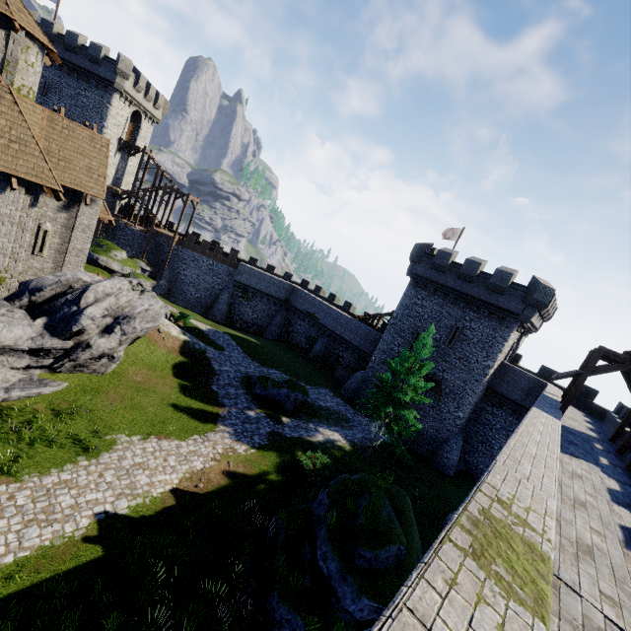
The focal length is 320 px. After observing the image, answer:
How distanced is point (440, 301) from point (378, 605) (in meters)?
23.0

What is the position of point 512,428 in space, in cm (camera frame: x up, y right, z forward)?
(-955, 1665, 2670)

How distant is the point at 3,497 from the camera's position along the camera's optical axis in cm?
1108

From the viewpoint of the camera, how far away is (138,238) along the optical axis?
1636 inches

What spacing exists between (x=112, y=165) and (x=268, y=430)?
39.7 meters

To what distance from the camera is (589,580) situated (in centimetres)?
519

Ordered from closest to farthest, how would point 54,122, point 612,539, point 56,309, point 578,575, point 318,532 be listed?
point 578,575, point 612,539, point 318,532, point 56,309, point 54,122

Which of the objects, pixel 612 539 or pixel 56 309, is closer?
pixel 612 539

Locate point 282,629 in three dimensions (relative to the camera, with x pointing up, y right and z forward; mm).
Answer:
(-10653, -1120, 10703)

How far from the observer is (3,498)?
1105 cm

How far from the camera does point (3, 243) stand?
1398 cm

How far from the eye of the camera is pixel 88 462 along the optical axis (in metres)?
13.6

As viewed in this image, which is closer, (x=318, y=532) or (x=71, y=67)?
(x=318, y=532)

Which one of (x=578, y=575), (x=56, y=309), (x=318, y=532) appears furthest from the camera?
(x=56, y=309)

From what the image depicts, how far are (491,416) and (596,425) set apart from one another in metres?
7.22

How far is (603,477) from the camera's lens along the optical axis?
434 inches

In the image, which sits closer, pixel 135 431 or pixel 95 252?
pixel 135 431

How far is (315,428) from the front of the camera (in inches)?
949

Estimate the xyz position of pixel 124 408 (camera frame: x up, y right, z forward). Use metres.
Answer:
(-5.11, -10.46, 17.30)

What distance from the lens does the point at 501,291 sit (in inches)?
985

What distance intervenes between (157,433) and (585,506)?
17802 mm

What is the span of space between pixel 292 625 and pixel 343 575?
89.4 inches

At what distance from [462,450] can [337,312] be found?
19643 mm
